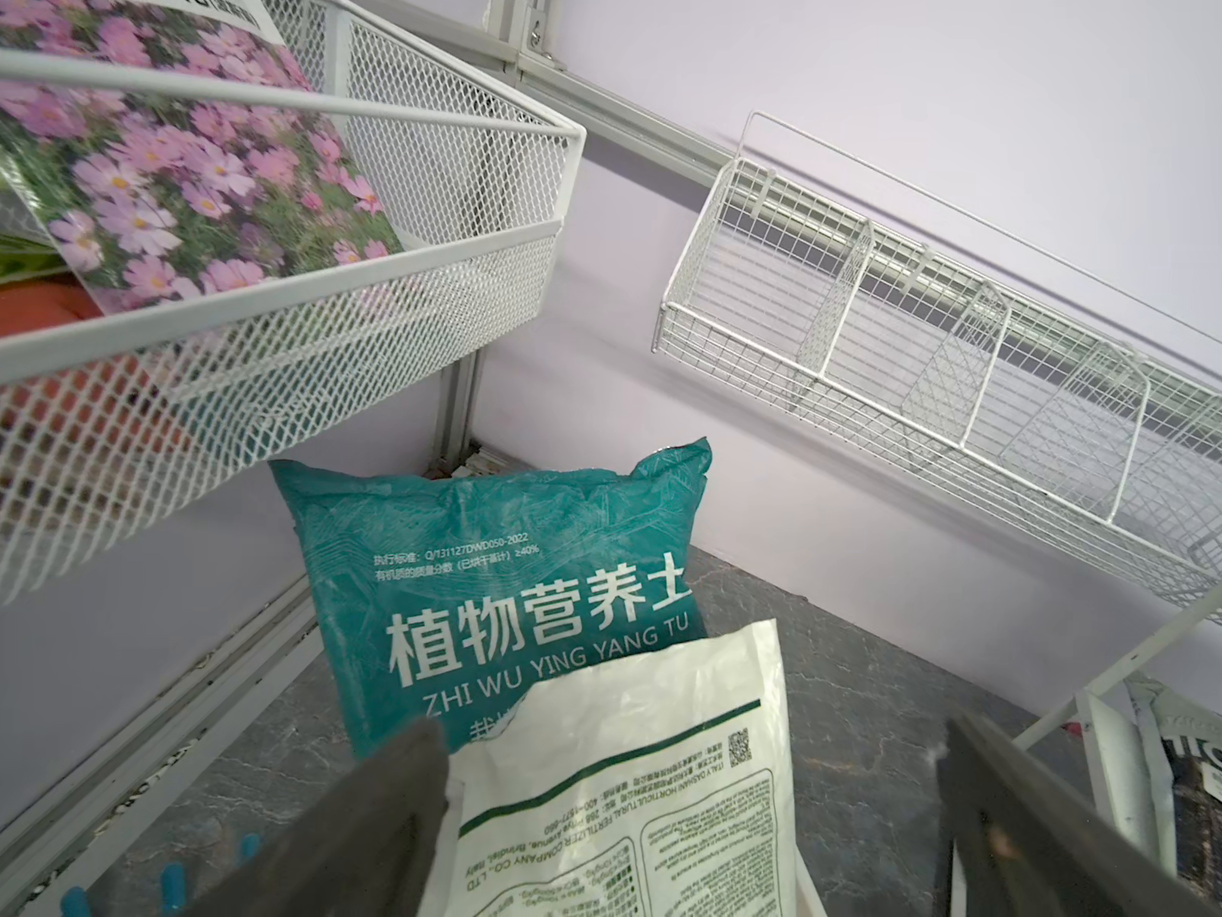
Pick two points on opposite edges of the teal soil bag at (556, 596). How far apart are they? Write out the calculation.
Actual size ≈ 17.5 cm
Edge pixels: (316, 609), (689, 590)
Size in pixels = √((689 - 316)² + (609 - 590)²) = 373 px
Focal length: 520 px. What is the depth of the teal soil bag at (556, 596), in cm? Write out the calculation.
Distance from the camera = focal length · actual size / size in pixels = 520 · 17.5 / 373 = 24.4 cm
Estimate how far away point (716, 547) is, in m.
0.640
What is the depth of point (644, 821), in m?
0.222
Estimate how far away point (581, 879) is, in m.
0.200
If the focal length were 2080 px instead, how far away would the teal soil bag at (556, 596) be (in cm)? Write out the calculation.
Distance from the camera = focal length · actual size / size in pixels = 2080 · 17.5 / 373 = 97.6 cm
